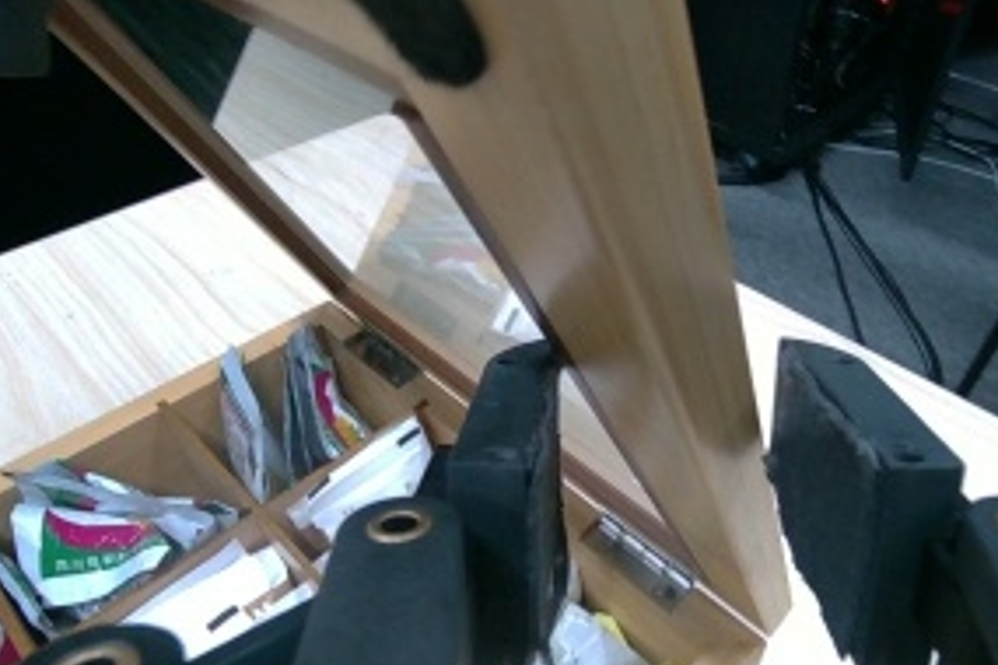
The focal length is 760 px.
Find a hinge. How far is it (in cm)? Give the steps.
Pixel: (649, 568)
Endpoints: (597, 525), (684, 596)
Size in the image = √((684 − 597)² + (596 − 525)²) = 112 px
True size ≈ 3.6 cm
Depth = focal length × true size / size in the image = 760 × 3.6 / 112 = 24.4 cm
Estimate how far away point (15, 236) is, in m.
0.873
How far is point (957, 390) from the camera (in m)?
1.212
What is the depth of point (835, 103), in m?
1.848
